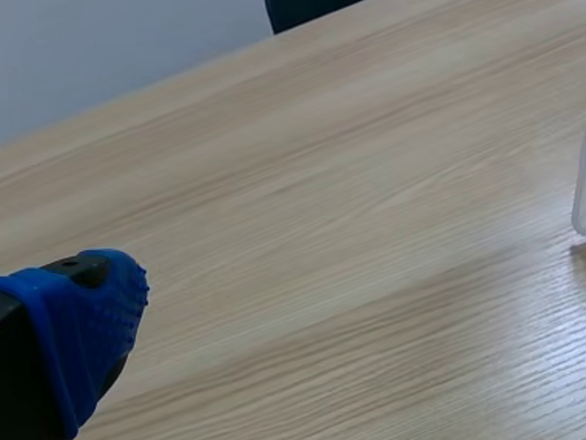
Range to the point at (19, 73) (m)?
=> 0.728
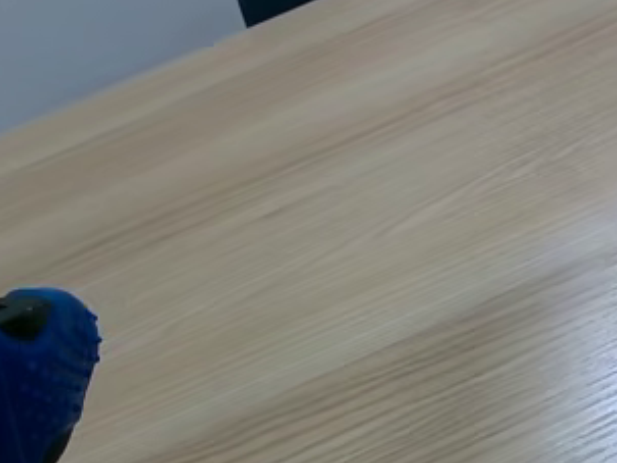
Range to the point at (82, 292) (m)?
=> 0.506
